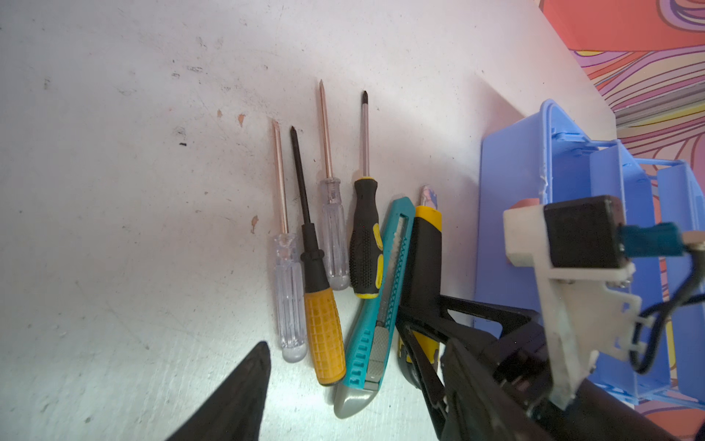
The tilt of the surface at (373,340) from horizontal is 10°.
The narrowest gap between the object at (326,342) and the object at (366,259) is 1.9cm.
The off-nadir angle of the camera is 31°.
